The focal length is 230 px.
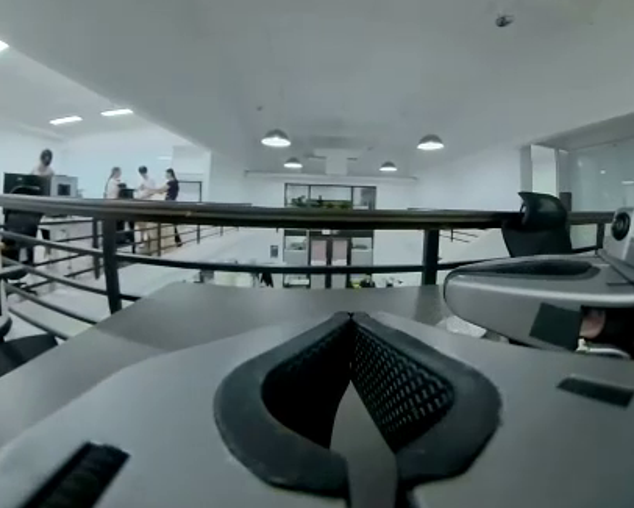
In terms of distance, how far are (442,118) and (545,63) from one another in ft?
9.372

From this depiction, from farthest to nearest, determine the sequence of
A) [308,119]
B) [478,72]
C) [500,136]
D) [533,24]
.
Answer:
[308,119] > [500,136] > [478,72] > [533,24]

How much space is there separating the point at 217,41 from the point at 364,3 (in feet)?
7.227

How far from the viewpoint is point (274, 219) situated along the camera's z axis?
2.890ft

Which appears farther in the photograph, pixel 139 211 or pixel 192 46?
pixel 192 46

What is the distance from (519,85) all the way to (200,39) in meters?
5.128

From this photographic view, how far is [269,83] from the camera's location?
12.053 feet

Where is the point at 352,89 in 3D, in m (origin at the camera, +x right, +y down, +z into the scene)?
(0.625, -3.175, 3.850)

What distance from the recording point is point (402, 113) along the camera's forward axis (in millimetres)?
4549

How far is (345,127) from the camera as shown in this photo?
5.506m

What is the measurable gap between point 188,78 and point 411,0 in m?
3.512

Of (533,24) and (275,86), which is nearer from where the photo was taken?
(533,24)

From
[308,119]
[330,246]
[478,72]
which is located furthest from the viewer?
[330,246]

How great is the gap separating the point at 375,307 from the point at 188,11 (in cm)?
386.8

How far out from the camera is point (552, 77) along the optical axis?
1.761 m

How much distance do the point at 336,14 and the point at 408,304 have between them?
349.8 centimetres

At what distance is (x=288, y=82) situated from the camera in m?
3.649

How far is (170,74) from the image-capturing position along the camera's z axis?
260.2 cm

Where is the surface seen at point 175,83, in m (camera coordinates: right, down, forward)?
(-2.278, -2.431, 2.797)

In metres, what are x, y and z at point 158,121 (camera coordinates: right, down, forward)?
(-2.588, -1.923, 3.055)

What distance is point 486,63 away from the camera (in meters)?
2.467

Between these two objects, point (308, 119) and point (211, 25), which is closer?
point (211, 25)

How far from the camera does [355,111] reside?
4.685 m
